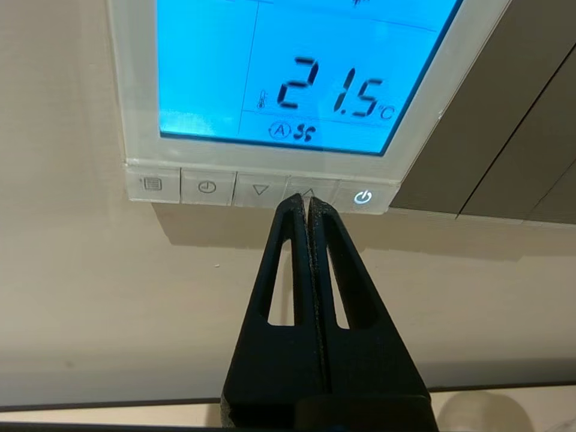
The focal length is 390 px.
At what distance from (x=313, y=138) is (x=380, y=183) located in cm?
3.0

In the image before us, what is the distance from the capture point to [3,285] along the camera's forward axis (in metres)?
0.17

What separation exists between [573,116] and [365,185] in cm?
6.4

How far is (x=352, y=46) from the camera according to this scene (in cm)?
9.4

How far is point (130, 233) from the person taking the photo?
0.16 m

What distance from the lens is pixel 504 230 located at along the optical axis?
184 millimetres

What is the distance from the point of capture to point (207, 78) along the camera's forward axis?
0.10 metres

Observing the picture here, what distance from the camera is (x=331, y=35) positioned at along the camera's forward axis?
0.298ft

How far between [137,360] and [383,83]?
0.750ft

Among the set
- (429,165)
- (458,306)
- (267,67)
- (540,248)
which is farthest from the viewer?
(458,306)

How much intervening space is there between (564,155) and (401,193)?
0.176ft

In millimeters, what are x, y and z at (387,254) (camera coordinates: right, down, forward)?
(47, 18, 188)

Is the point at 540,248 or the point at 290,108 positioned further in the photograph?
the point at 540,248

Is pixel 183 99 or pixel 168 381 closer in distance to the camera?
pixel 183 99

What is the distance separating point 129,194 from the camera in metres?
0.12

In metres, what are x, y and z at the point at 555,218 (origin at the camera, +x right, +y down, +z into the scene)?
(0.104, 0.001, 0.154)

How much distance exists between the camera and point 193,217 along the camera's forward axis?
15.4 centimetres

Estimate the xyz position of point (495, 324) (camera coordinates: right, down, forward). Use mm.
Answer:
(139, 73, 265)

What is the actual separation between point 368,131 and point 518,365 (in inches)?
12.47

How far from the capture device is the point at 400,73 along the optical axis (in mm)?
100

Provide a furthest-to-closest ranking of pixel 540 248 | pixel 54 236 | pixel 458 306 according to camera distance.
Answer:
pixel 458 306 > pixel 540 248 > pixel 54 236

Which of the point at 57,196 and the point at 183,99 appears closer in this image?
the point at 183,99

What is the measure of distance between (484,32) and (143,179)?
9.7 centimetres
